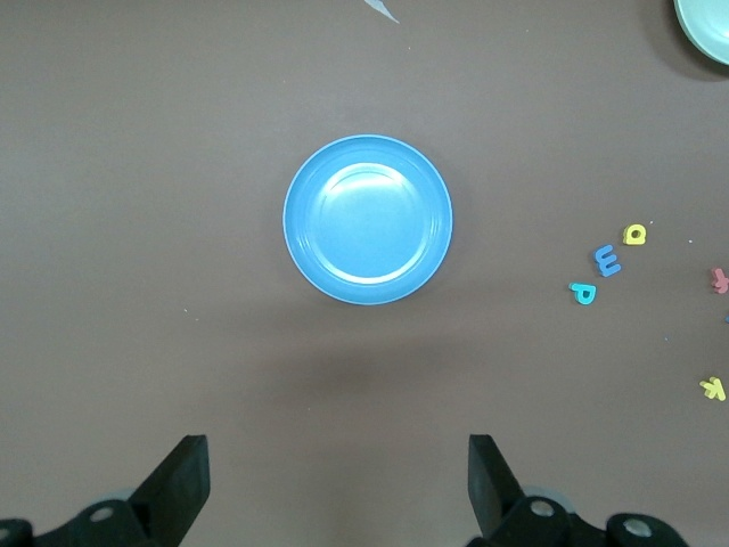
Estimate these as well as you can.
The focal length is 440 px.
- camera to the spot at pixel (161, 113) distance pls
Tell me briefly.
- About 51.5 centimeters from the camera.
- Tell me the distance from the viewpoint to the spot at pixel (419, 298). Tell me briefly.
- 55.6 centimeters, roughly.
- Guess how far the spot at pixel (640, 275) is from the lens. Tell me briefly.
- About 55.6 centimeters from the camera.
